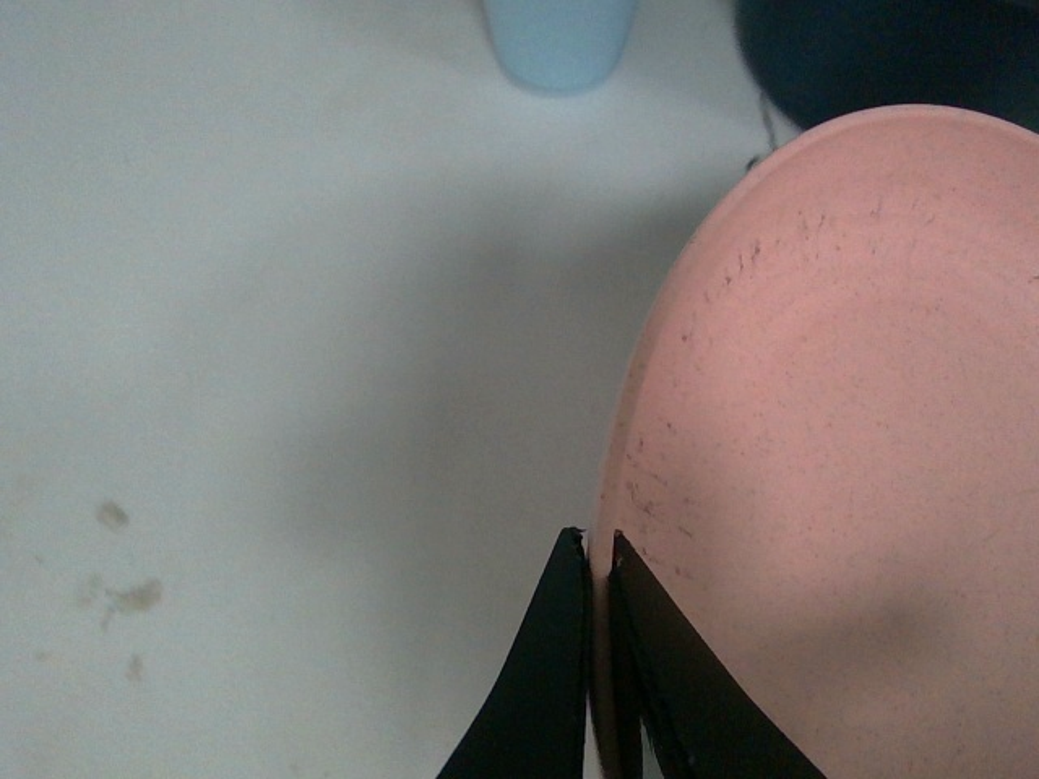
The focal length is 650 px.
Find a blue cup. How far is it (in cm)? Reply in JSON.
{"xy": [554, 44], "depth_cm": 25.1}
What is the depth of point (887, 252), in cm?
15.8
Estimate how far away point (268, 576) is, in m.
0.210
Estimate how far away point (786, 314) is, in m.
0.146
